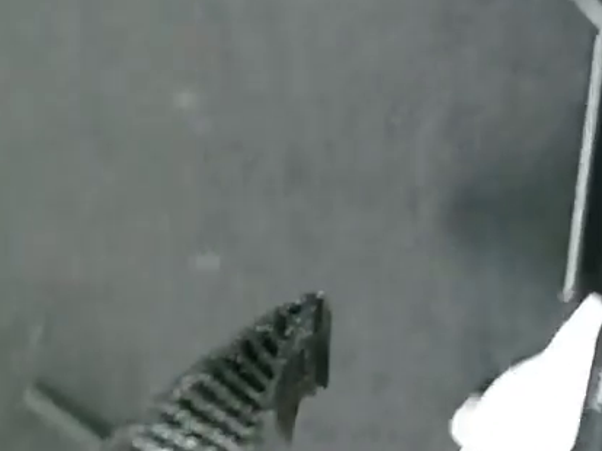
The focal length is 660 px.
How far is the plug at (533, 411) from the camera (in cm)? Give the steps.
Actual span ≈ 2.0 cm
Opposite edges: (483, 393), (577, 428)
Span in pixels = √((577 − 483)² + (428 − 393)²) = 100 px
Depth = focal length × actual span / span in pixels = 660 × 2.0 / 100 = 13.2 cm
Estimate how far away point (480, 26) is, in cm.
13.9
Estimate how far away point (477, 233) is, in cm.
14.5
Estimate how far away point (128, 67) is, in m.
0.174
